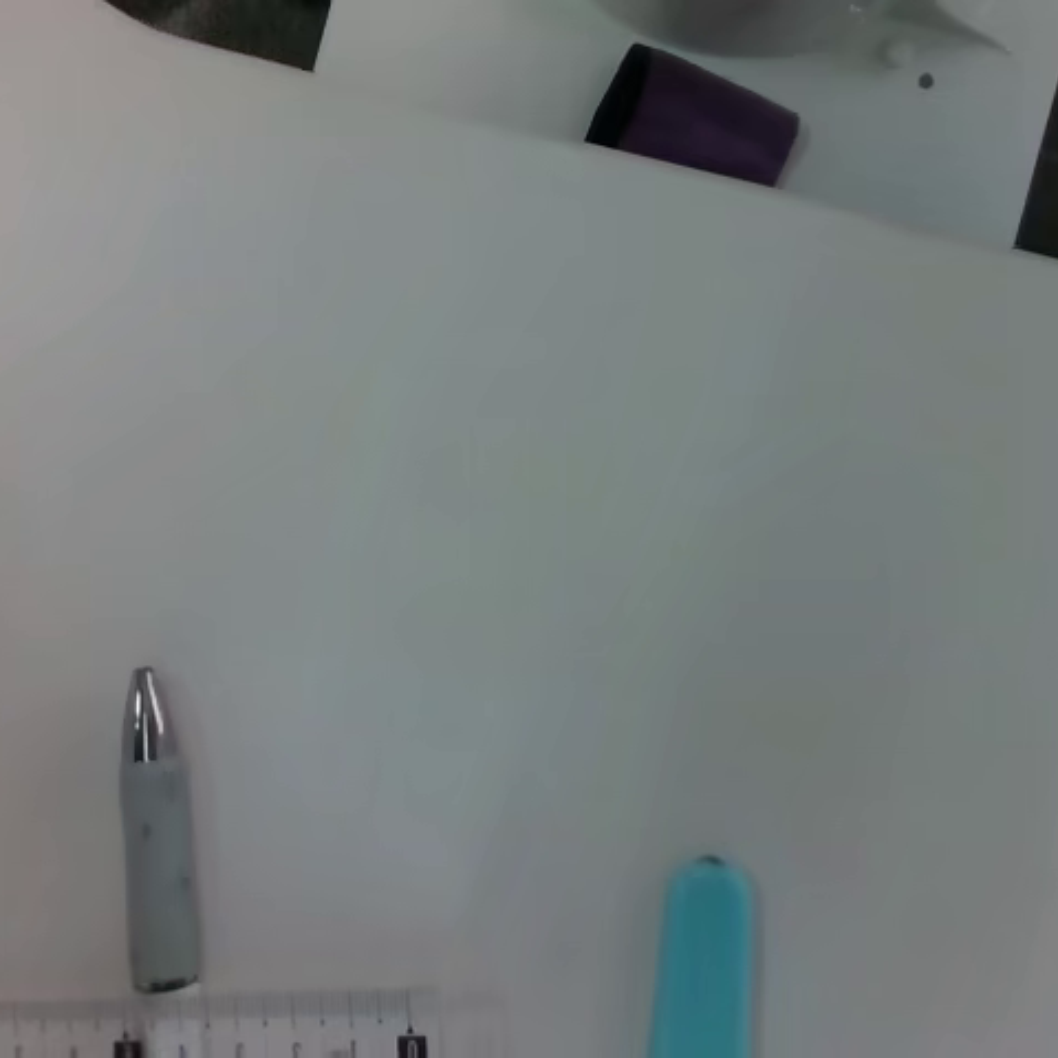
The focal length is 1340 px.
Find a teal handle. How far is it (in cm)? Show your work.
Pixel: (704, 942)
Endpoints: (660, 957), (753, 959)
Size in the image = √((753 - 660)² + (959 - 957)²) = 93 px
Actual size ≈ 1.6 cm
Distance = focal length · actual size / size in the image = 1340 · 1.6 / 93 = 23.1 cm
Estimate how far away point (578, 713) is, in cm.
24.4
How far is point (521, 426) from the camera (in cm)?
24.5
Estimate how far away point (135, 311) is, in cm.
24.8
